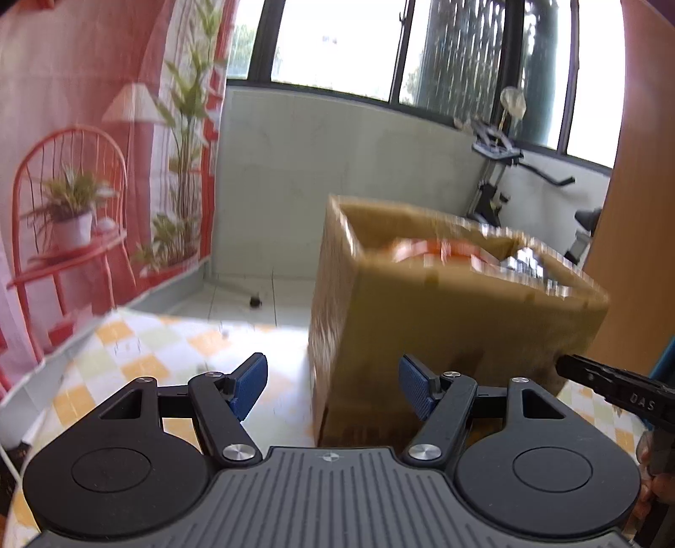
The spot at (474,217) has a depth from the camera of 1215 mm.
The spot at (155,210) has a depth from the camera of 841 mm.
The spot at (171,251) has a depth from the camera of 965 mm.
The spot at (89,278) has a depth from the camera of 633 mm.
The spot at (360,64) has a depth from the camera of 1268 mm.
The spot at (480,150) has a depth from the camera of 944 mm.
